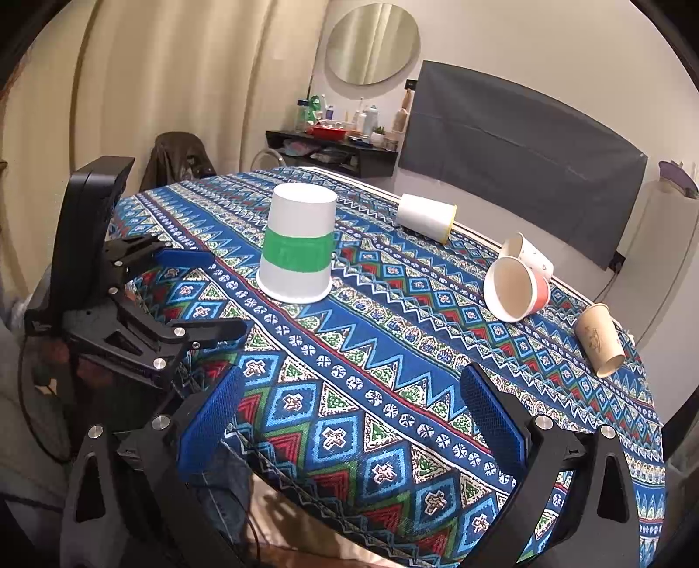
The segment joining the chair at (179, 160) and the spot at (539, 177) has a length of 155.2 cm.
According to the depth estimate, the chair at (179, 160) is 90.7 cm from the camera.
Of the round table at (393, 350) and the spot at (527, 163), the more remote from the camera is the spot at (527, 163).
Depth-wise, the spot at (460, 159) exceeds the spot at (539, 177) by 18.4 cm.
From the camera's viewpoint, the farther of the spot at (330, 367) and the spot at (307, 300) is the spot at (307, 300).
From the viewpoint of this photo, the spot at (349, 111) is 121.2 cm away.
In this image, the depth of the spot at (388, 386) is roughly 18.2 cm.
